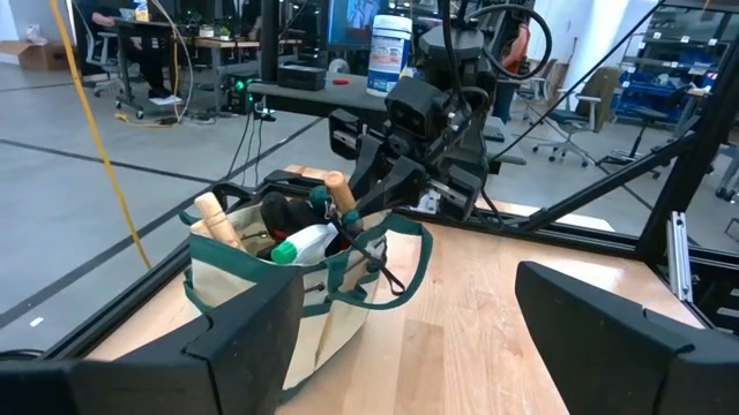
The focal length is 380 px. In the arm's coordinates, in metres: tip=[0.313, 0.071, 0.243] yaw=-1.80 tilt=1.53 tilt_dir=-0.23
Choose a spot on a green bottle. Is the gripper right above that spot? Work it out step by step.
Green bottle: at (303, 241)
Spot straight below the gripper: below the picture
Error right in the picture ≈ -0.058 m
Error up in the picture ≈ 0.167 m
Picture right, in the arm's axes = (cos(yaw), sin(yaw)) = (cos(-1.80), sin(-1.80)) = (-0.227, -0.974)
Picture up, in the arm's axes = (-sin(yaw), cos(yaw)) = (0.974, -0.227)
Move = error right · picture right + error up · picture up = -0.058 · (-0.227, -0.974) + 0.167 · (0.974, -0.227) = (0.176, 0.019) m
Goal = tip + move = (0.313, 0.071) + (0.176, 0.019) = (0.489, 0.090) m
Length of the move = √(0.176² + 0.019²) = 0.177 m
Lined up (within 0.02 m)? 0.177 ≥ 0.02, so no
